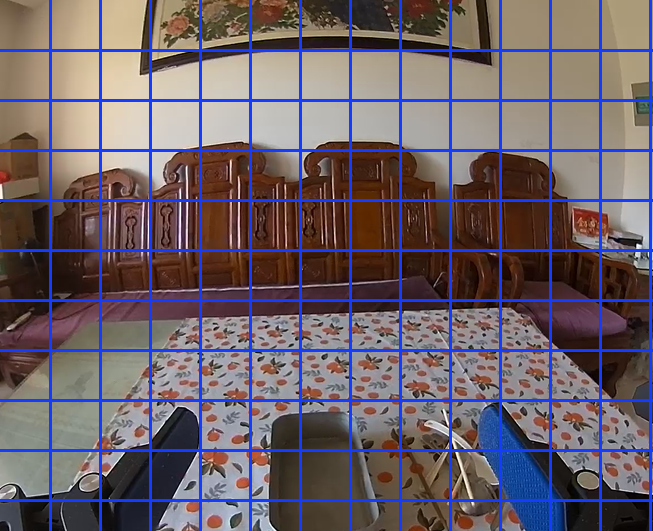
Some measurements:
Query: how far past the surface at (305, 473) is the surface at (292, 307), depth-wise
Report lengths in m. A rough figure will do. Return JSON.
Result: {"result_m": 0.9}
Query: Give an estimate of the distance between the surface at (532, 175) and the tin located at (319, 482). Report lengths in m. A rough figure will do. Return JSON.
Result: {"result_m": 1.8}
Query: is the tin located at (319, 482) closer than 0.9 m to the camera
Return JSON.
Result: {"result": true}
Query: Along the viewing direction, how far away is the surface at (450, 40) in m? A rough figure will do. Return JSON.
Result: {"result_m": 1.4}
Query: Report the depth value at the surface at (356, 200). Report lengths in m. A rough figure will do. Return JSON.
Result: {"result_m": 1.6}
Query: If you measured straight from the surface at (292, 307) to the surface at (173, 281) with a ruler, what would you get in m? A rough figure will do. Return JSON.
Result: {"result_m": 0.7}
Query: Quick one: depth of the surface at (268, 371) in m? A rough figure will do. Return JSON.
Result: {"result_m": 0.7}
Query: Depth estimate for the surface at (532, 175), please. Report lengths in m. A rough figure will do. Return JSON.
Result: {"result_m": 1.6}
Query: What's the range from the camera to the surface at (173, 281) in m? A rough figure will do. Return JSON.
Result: {"result_m": 1.6}
